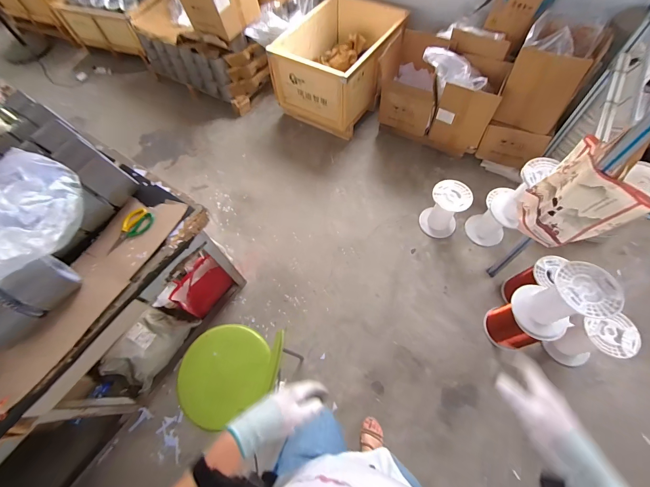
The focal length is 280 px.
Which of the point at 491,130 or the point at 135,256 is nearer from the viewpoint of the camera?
the point at 135,256

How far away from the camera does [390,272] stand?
170.7 centimetres

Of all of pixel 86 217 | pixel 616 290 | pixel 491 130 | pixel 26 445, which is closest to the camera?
pixel 86 217

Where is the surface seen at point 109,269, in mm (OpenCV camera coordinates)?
(-708, 85, 925)

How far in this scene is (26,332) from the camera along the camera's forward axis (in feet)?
2.69

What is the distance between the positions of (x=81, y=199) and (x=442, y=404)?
1680 mm

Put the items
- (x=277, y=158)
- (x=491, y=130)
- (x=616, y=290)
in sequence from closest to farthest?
(x=616, y=290) < (x=491, y=130) < (x=277, y=158)

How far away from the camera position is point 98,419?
5.242 feet

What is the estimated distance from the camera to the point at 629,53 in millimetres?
1334

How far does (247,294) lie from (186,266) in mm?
372

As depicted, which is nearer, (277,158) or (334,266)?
(334,266)

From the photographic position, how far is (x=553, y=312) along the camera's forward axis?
1193 millimetres

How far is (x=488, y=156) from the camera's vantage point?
6.589 ft

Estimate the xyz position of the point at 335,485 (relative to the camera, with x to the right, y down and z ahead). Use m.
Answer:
(0.012, 0.270, 0.313)

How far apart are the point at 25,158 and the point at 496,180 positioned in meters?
2.49

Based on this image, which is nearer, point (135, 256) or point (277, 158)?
point (135, 256)

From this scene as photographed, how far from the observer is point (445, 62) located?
5.650 ft

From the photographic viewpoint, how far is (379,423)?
1.32 meters

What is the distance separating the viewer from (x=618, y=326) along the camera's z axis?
1255 millimetres

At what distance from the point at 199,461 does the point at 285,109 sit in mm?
2453

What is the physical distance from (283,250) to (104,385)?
1140mm

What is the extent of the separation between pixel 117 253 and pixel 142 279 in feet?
0.52

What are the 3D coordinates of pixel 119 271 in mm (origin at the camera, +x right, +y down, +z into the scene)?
(-675, 90, 923)
